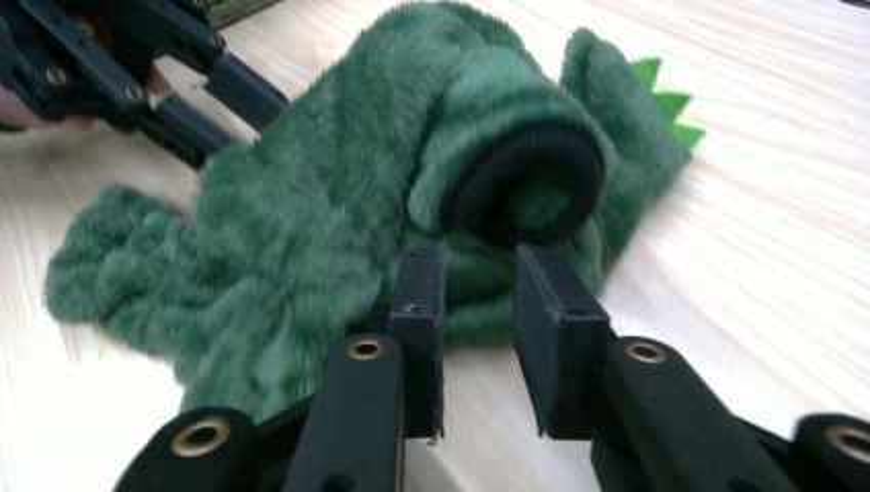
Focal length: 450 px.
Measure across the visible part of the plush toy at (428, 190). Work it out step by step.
Physical size ≈ 22.1 cm
Edges: (167, 356), (628, 65)
Size in the image = √((628 − 167)² + (356 − 65)²) = 545 px
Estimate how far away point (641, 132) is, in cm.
18.2
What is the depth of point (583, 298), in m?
0.078
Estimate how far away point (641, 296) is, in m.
0.175
